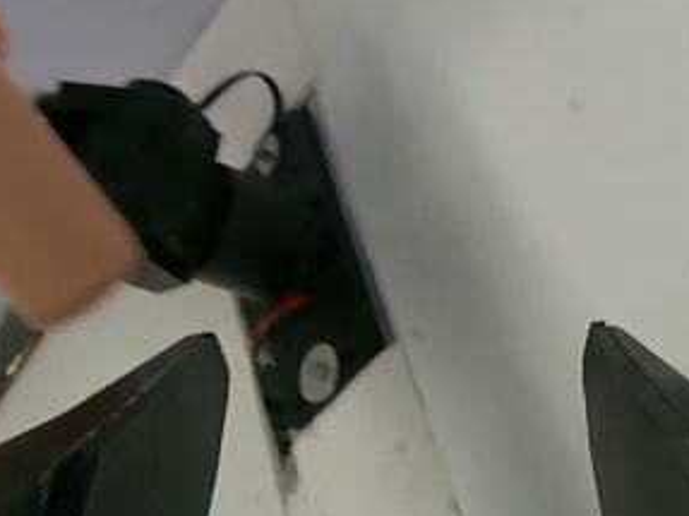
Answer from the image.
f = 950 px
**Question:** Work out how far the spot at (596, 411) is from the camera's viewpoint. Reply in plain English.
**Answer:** The estimated depth of the spot at (596, 411) from the camera is 13.9 cm.

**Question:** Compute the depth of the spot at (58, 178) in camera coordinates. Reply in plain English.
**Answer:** Judging by eye, the spot at (58, 178) is 13.2 cm from the camera.

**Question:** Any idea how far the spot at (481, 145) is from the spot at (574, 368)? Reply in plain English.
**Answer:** Measured in 3D, the distance from the spot at (481, 145) to the spot at (574, 368) is 12.8 cm.

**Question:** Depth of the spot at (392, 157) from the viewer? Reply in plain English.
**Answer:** Judging by eye, the spot at (392, 157) is 48.9 cm from the camera.

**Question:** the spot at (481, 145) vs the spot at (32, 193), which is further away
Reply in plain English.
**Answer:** Given the spot at (481, 145) and the spot at (32, 193), the farther one from the lens is the spot at (481, 145).

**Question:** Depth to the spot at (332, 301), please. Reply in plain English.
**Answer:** In this image, the depth of the spot at (332, 301) is roughly 48.4 cm.

